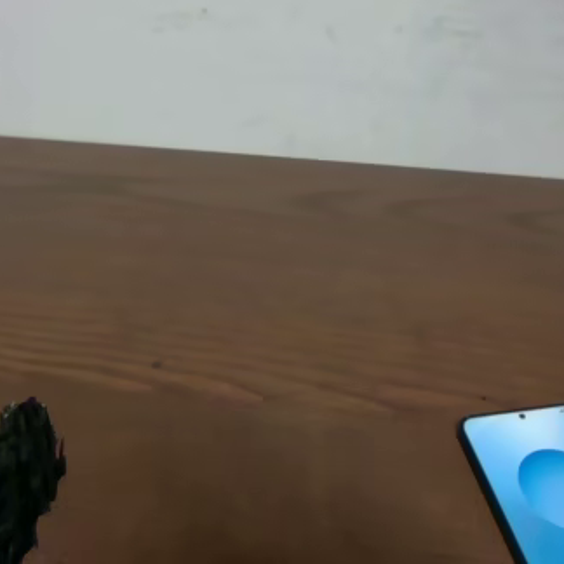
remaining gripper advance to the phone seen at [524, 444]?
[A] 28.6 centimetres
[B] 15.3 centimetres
[B]
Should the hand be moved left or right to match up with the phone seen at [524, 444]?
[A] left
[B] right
[B]
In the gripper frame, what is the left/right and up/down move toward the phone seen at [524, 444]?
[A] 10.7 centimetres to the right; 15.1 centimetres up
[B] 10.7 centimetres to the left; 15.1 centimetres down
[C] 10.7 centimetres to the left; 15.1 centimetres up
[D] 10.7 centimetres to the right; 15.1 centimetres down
[D]
